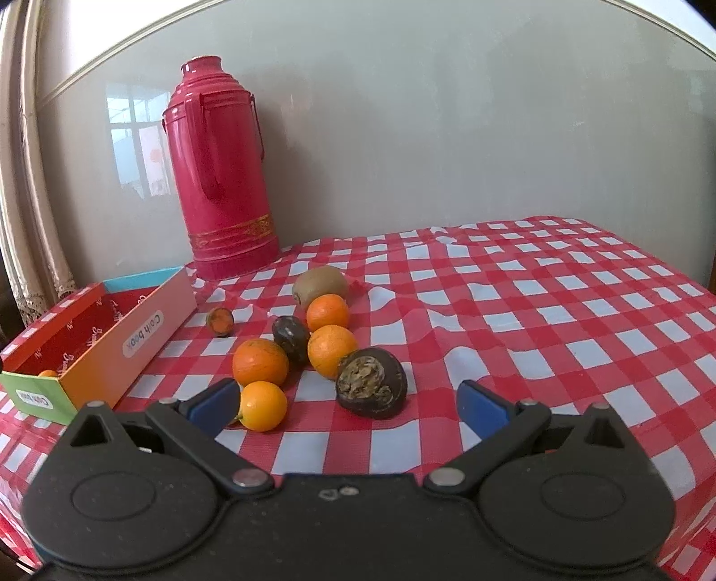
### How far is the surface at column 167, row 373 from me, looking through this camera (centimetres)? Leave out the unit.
27.0

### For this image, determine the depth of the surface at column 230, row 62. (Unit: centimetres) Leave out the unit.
48.5

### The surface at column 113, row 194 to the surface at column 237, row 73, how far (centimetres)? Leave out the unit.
38.9

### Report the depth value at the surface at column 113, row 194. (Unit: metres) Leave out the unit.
0.585

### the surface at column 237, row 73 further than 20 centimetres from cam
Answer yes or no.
yes

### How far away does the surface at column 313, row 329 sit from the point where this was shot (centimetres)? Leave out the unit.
28.9

